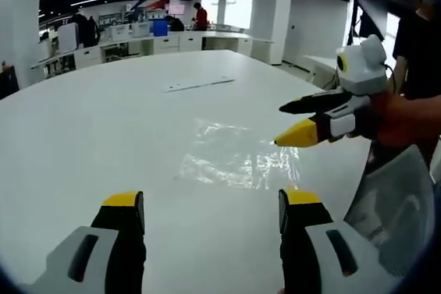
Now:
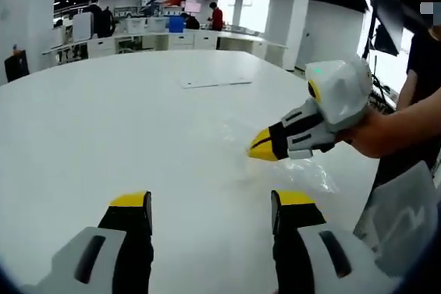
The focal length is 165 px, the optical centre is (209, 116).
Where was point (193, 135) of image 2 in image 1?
[181, 138]
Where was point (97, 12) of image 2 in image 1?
[81, 22]
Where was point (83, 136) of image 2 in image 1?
[76, 148]
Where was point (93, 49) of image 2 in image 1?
[80, 59]
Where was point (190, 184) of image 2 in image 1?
[179, 187]
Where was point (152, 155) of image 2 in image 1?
[142, 161]
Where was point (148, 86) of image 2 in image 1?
[135, 93]
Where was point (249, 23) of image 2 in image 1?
[233, 21]
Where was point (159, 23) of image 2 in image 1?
[143, 27]
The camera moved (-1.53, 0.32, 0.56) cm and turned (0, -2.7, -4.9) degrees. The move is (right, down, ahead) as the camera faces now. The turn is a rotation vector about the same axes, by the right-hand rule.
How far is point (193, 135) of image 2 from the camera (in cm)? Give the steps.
In image 1: (181, 138)
Lens distortion: small
Without the rotation = (181, 138) rotated by (0, 2.7, 4.9) degrees = (187, 136)
Shift in x = 187 - 193 = -6 px, too small to triangulate
Depth ~ 34.0 cm
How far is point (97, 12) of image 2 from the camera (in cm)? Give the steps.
In image 1: (81, 22)
Lens distortion: too large to triangulate
Depth ~ 158.3 cm
